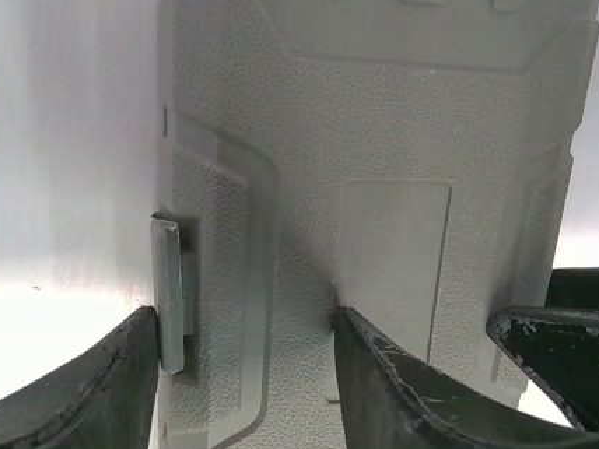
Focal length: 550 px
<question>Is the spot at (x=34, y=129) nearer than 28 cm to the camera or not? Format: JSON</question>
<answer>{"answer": true}</answer>
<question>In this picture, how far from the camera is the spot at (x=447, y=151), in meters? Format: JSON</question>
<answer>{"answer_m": 0.147}</answer>
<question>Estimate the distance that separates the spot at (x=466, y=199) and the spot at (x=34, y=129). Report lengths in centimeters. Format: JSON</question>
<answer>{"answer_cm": 12.4}</answer>
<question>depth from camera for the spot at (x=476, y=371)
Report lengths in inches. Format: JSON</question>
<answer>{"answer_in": 6.6}</answer>
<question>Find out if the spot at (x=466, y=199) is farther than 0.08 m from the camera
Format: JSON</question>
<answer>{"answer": true}</answer>
